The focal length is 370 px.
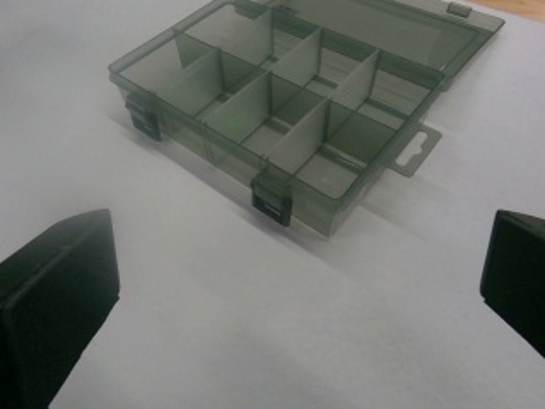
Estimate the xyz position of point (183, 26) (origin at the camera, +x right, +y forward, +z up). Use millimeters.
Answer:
(-71, 294, 142)

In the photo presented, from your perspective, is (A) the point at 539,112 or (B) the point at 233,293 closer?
(B) the point at 233,293

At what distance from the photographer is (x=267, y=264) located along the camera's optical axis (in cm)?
21.7

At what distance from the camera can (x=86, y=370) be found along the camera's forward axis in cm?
18.7

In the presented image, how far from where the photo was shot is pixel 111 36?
1.180ft

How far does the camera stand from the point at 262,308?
202mm

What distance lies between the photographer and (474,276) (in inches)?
8.18

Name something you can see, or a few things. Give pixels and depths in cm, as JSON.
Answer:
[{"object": "box", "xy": [286, 94], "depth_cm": 25.5}]

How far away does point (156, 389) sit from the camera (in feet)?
0.595

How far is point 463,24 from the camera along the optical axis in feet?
1.105

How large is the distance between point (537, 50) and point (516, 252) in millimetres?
324

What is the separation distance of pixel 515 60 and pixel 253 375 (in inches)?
12.62

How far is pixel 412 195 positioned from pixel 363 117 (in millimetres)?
61

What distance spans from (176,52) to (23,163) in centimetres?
14.6

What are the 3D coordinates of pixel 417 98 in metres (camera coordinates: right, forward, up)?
(0.105, 0.270, 0.076)

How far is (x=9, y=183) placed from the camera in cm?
26.0

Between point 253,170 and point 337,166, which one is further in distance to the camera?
point 337,166

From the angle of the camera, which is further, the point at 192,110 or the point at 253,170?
the point at 192,110
